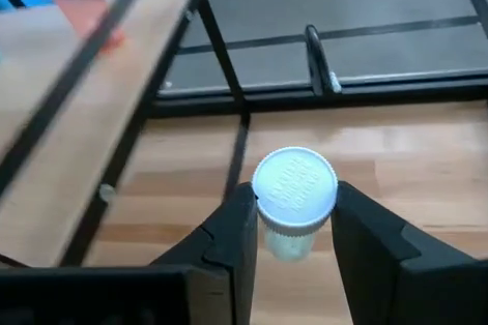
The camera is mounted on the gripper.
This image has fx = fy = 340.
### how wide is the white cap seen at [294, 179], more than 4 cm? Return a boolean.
False

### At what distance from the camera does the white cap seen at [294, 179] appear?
Approx. 10.2 cm

